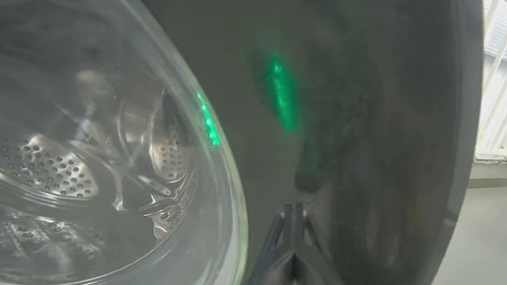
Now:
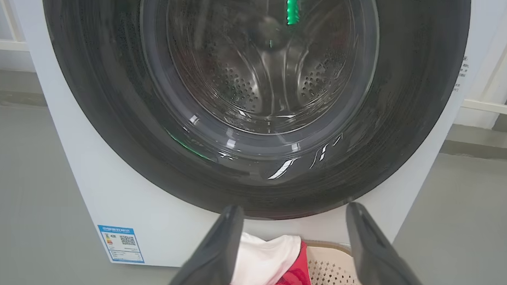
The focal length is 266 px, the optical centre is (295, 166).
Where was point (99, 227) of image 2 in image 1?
out of view
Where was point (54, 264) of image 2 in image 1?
out of view
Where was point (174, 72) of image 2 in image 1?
out of view
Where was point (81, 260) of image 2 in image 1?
out of view
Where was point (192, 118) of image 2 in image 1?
out of view
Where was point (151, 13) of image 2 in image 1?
out of view
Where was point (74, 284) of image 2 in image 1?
out of view
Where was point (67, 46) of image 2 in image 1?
out of view
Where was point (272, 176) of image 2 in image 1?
out of view
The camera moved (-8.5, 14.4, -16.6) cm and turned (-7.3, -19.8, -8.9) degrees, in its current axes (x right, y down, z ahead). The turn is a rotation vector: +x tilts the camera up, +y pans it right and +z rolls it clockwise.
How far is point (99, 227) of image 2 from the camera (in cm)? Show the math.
In image 1: out of view, so can't triangulate
Depth ≈ 51.1 cm
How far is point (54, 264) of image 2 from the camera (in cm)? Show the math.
In image 1: out of view, so can't triangulate
Depth ≈ 57.2 cm
